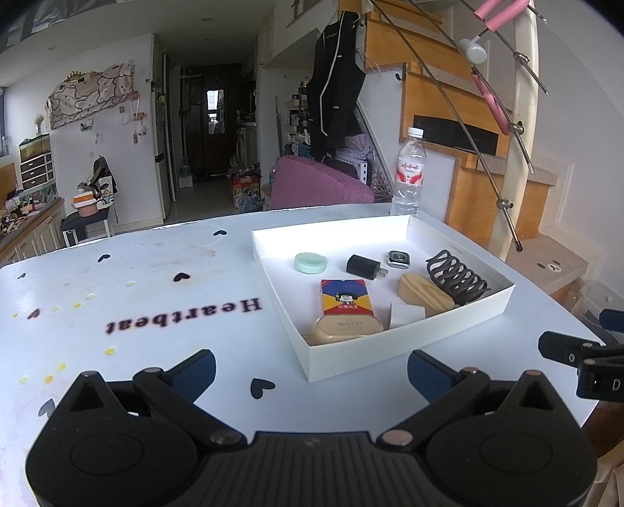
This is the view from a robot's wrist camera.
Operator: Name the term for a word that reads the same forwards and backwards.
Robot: A palindrome
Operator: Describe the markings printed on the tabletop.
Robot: The pale surface has the word "Heartbeat", scattered dark hearts and small yellow spots.
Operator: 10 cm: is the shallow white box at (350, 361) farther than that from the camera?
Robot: yes
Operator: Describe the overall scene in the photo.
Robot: A robot gripper faces a pale tabletop holding a shallow white tray of small items and a plastic bottle. Behind it is a lived-in home interior with a wooden staircase, a pink piece of furniture and a hallway leading to a dark door.
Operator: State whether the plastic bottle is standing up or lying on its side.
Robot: Standing upright
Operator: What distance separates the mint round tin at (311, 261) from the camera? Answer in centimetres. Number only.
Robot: 42.4
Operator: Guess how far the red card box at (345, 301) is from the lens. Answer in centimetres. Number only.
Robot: 33.5
